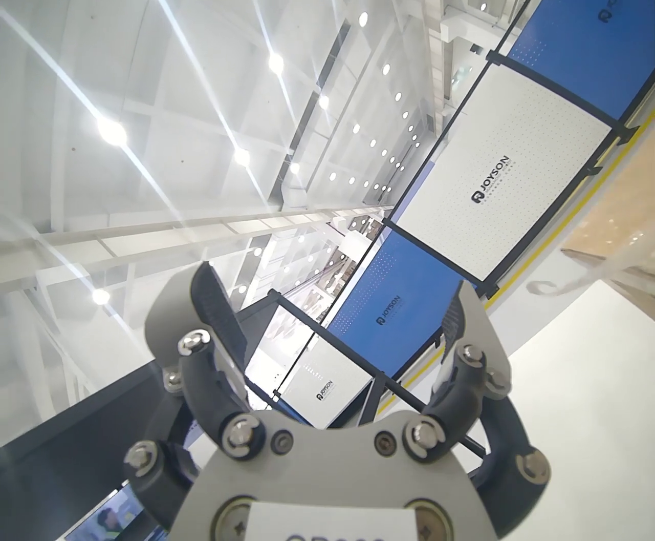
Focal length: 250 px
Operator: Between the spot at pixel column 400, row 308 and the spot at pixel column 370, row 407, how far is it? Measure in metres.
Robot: 2.071 m
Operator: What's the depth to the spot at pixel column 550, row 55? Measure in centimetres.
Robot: 154.2 cm
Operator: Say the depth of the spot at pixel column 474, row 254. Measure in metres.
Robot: 2.112 m
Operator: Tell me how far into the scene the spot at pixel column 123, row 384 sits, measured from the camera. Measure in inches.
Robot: 12.7 in
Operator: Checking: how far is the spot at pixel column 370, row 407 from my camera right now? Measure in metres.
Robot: 0.498 m
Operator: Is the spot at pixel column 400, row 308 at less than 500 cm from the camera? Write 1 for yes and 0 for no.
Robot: 1
